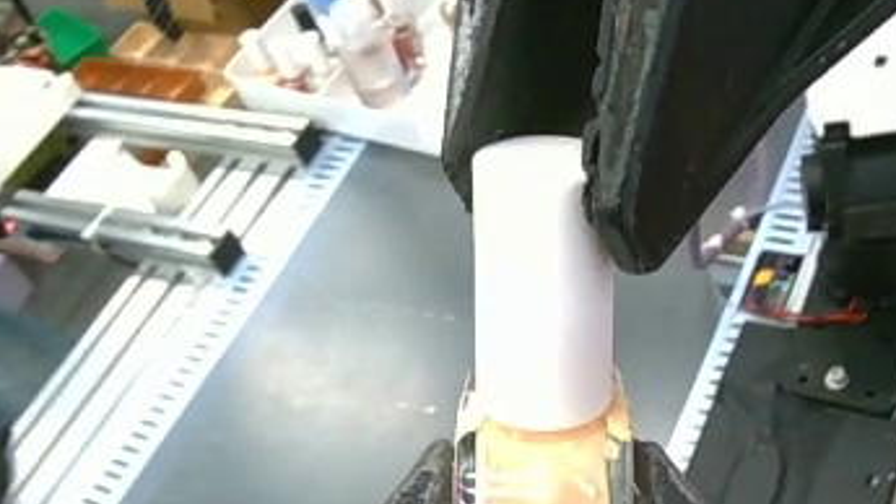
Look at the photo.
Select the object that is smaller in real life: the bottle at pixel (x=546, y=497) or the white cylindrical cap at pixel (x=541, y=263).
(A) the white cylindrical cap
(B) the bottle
A
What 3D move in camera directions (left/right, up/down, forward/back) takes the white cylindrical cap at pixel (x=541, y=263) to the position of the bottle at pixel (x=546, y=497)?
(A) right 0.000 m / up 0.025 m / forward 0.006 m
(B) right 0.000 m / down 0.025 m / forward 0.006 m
B
